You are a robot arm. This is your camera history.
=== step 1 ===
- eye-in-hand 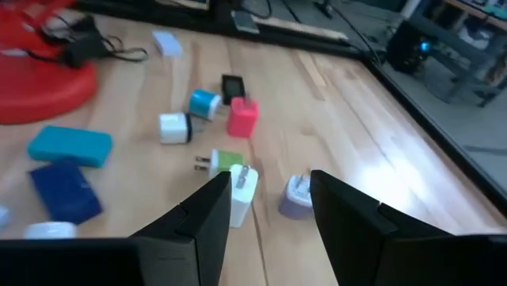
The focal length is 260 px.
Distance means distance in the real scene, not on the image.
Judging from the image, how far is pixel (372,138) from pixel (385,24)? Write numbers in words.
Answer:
four hundred thirty-seven centimetres
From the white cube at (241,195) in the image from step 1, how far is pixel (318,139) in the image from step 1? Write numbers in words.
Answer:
nineteen centimetres
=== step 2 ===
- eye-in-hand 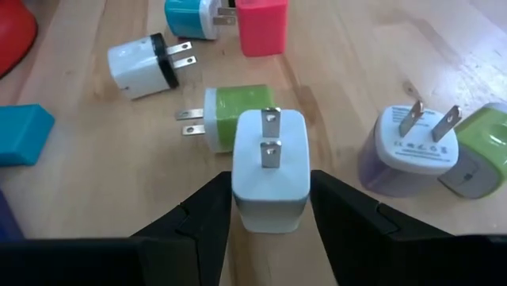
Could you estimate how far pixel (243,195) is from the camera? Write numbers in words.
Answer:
nine centimetres
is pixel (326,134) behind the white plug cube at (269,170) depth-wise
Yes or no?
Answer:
yes
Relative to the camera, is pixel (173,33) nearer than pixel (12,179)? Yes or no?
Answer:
no
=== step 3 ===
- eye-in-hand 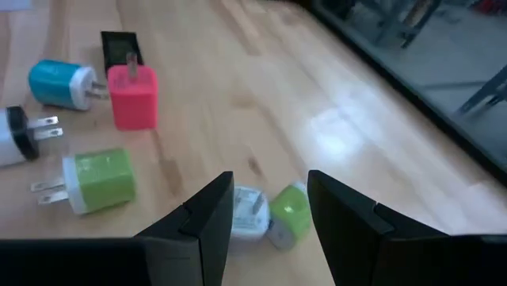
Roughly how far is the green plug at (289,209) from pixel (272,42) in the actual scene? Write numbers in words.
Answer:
twenty-nine centimetres
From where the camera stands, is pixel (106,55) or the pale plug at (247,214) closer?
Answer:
the pale plug at (247,214)
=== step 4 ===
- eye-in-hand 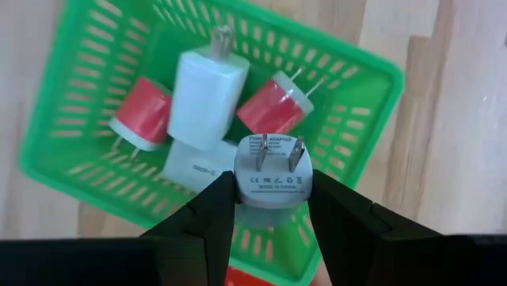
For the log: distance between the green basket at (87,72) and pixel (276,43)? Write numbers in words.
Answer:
ten centimetres
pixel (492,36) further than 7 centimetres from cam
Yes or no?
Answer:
yes
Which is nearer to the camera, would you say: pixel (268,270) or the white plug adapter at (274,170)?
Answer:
the white plug adapter at (274,170)
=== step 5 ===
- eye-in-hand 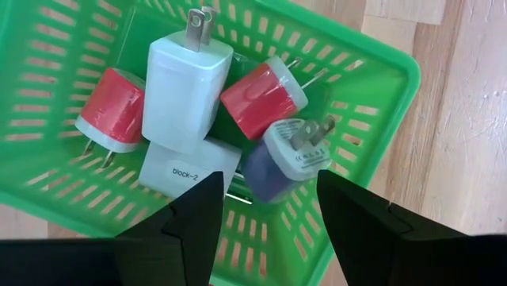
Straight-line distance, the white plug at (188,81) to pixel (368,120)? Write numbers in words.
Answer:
eight centimetres
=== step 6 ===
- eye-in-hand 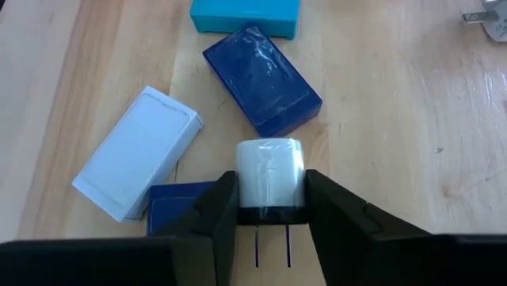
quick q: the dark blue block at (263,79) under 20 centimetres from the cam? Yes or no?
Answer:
yes
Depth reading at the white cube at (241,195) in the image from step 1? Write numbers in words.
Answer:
twenty-two centimetres
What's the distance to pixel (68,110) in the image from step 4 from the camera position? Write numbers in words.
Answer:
fourteen centimetres
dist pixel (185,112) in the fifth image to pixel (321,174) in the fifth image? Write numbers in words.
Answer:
six centimetres
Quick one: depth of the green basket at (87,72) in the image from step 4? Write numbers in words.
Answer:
fourteen centimetres
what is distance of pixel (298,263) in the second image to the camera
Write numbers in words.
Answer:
eleven centimetres
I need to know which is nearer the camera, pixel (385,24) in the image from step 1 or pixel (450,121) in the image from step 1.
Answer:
pixel (450,121) in the image from step 1
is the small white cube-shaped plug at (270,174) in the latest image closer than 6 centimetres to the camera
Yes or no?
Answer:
no
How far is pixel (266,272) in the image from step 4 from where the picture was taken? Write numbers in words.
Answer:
thirteen centimetres
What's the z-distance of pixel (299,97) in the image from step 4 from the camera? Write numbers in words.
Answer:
fourteen centimetres
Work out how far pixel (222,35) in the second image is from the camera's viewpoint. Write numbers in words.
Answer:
twenty centimetres
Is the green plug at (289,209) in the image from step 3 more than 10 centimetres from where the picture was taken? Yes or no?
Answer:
yes
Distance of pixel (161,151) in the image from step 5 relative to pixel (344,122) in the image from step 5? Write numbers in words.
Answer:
nine centimetres
